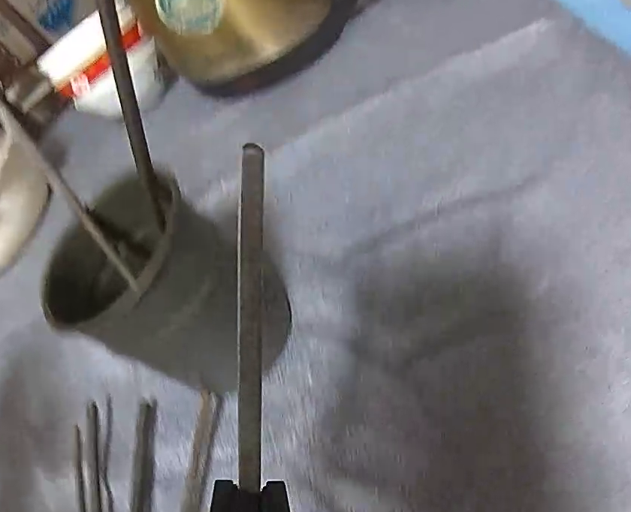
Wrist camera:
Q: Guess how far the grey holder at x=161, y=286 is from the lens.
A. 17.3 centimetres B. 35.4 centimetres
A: A
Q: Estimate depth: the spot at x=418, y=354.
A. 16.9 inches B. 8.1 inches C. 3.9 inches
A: B
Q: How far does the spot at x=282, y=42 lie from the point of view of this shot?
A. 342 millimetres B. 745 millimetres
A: A
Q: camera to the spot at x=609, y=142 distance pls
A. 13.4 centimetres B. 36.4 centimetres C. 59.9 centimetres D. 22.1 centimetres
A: D
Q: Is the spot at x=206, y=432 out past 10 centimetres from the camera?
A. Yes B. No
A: A
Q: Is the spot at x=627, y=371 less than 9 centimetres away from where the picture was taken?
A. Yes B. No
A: B
